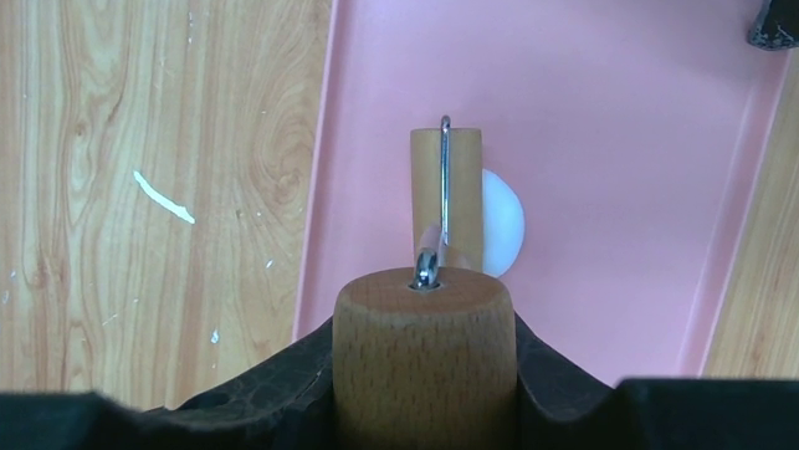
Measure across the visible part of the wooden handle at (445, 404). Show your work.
Physical span ≈ 2.9 cm
Endpoints: (337, 404), (515, 404)
Span in the image = 515 - 337 = 178 px
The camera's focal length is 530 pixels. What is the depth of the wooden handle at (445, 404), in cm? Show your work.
Distance = focal length * physical span / span in the image = 530 * 2.9 / 178 = 8.6 cm
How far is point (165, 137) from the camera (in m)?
0.24
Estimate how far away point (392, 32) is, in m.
0.24
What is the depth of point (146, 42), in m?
0.23
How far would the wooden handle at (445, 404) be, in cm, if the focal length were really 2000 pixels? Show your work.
Distance = focal length * physical span / span in the image = 2000 * 2.9 / 178 = 32.6 cm
